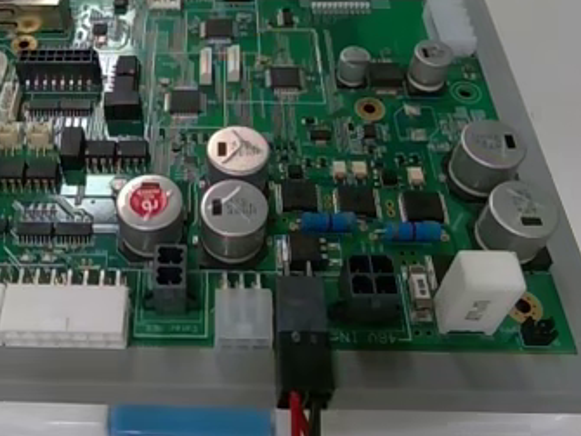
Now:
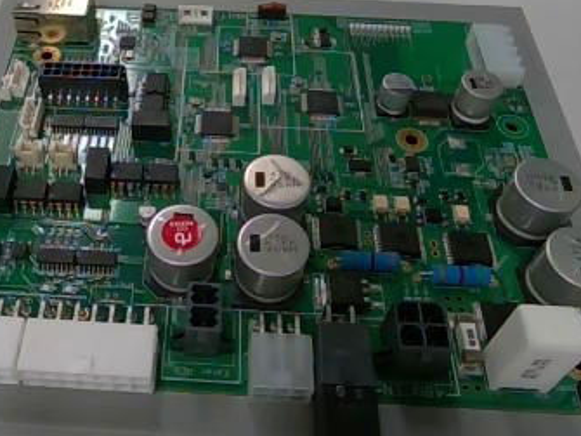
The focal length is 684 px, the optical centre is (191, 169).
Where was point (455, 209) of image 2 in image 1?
[410, 171]
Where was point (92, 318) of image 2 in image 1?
[68, 282]
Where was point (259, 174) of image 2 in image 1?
[221, 144]
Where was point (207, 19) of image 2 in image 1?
[175, 4]
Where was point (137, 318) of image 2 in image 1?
[110, 281]
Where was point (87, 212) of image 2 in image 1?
[64, 188]
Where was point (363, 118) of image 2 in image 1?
[324, 91]
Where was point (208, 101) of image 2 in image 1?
[177, 80]
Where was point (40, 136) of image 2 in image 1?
[18, 119]
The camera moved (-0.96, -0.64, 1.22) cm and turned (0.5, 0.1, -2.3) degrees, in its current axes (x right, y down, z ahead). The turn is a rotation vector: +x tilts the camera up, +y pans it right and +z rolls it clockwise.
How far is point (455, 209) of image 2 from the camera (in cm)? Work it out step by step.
In image 1: (410, 171)
Lens distortion: small
With the camera's turn undone = (410, 171) rotated by (-0.5, -0.1, 2.3) degrees = (408, 186)
Parallax in x = 408 - 455 = -47 px
Pixels from centre = 408 - 191 = 217 px
Depth = (focal length · move right - pixels from centre · move ahead) / parallax = (684 · (-0.96) - 217 · 1.22) / (-47) = (-656.64 - 264.74) / (-47) = -921.38 / (-47) = 19.6 cm
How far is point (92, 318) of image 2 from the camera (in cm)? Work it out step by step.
In image 1: (68, 282)
Lens distortion: small
With the camera's turn undone = (68, 282) rotated by (-0.5, -0.1, 2.3) degrees = (62, 283)
Parallax in y = 283 - 318 = -35 px
Pixels from centre = 283 - 169 = 114 px
Depth = (focal length · move down - pixels from centre · move ahead) / parallax = (684 · (-0.64) - 114 · 1.22) / (-35) = (-437.76 - 139.08) / (-35) = -576.84 / (-35) = 16.5 cm
